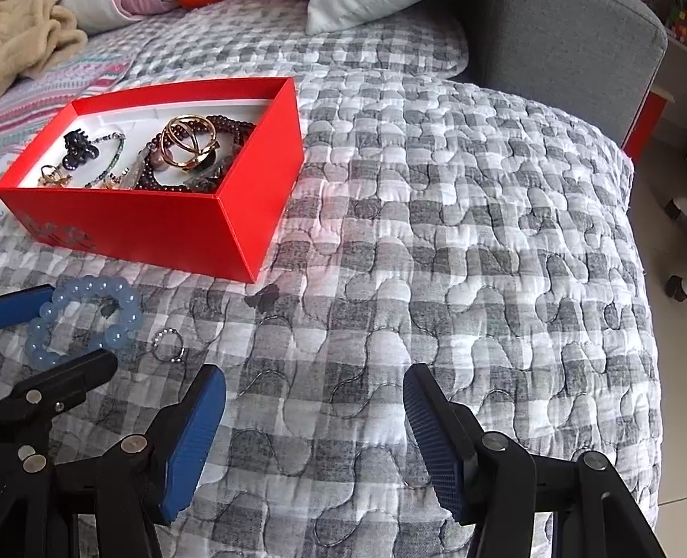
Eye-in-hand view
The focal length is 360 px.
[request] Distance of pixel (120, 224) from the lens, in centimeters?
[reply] 14.6
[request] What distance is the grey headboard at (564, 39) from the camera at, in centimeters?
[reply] 23.3
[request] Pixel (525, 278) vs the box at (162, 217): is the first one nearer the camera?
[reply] No.
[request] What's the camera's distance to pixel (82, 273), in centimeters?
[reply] 17.4
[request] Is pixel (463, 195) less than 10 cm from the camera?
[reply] No.
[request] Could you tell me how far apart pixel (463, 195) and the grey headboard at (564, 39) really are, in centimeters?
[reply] 22.3
